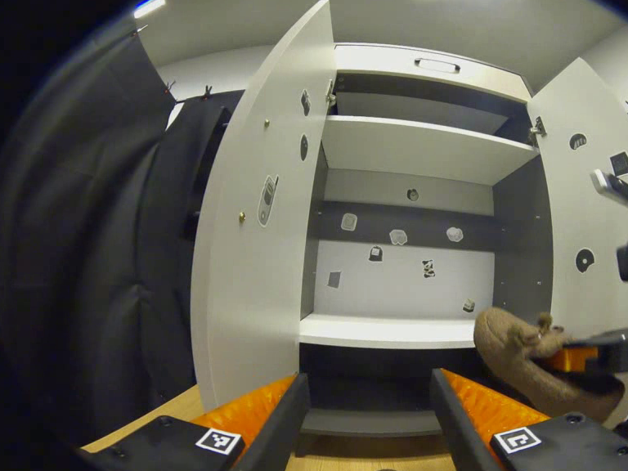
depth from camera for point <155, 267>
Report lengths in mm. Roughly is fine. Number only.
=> 890
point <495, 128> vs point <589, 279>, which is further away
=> point <495, 128>
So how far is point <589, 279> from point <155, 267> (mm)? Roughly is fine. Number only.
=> 1242
